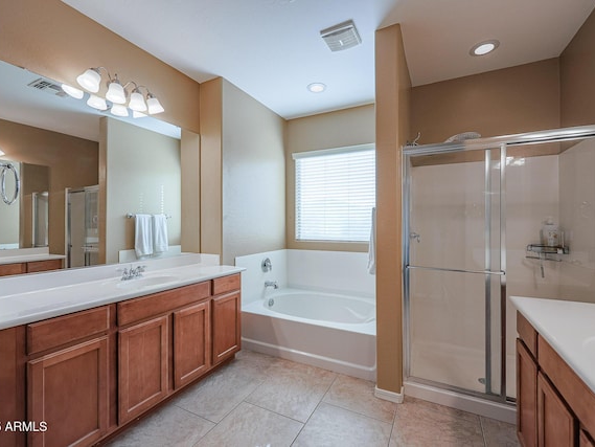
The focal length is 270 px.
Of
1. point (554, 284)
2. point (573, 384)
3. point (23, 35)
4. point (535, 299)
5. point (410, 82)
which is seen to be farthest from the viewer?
point (410, 82)

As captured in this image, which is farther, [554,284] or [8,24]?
[554,284]

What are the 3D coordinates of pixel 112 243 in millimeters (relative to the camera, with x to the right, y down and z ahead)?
(-1375, 148, 2049)

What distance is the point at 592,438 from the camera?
73 cm

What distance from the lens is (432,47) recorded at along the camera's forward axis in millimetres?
2017

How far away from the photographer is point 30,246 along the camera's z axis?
166 centimetres

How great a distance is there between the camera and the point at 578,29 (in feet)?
5.78

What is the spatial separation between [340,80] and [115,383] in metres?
2.83

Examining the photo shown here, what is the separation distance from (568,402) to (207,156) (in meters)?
2.74

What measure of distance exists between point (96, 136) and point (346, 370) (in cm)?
257

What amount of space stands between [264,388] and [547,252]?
240 cm

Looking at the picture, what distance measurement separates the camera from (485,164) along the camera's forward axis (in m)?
1.93

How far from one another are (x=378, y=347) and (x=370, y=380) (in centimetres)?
38

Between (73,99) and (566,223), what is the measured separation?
3515 millimetres

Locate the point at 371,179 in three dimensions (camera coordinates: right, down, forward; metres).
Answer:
(0.86, -0.51, 3.05)

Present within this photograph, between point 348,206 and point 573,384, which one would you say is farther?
point 348,206

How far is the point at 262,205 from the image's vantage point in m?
3.10

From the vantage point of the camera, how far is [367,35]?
1913mm

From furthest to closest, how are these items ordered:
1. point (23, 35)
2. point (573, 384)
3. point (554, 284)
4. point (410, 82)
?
point (410, 82), point (554, 284), point (23, 35), point (573, 384)

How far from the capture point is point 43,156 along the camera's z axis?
5.73 feet

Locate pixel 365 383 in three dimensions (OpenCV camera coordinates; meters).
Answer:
(0.52, 1.21, 2.02)

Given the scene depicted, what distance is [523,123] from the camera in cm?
222

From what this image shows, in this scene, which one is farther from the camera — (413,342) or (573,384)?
(413,342)
